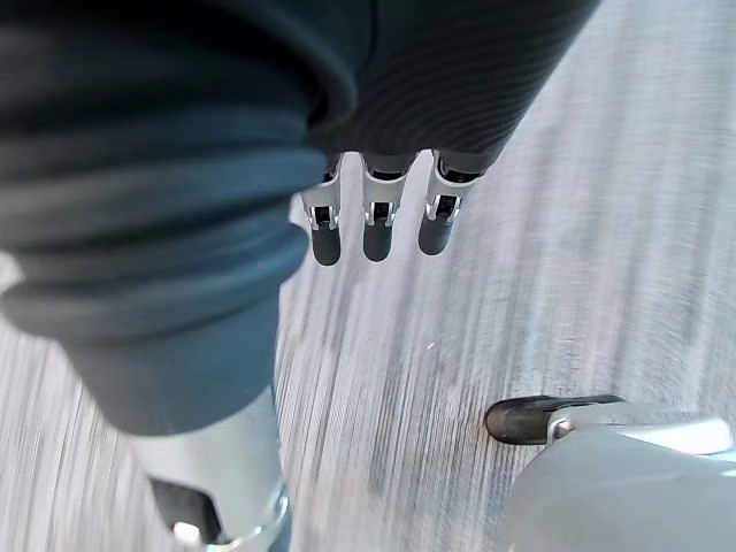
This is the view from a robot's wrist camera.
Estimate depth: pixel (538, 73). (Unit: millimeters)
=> 71 mm
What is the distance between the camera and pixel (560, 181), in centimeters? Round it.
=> 51 cm
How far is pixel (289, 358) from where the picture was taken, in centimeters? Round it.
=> 65 cm
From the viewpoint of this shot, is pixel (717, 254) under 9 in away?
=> nope
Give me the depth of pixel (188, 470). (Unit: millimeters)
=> 63 mm
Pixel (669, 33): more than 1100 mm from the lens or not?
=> nope
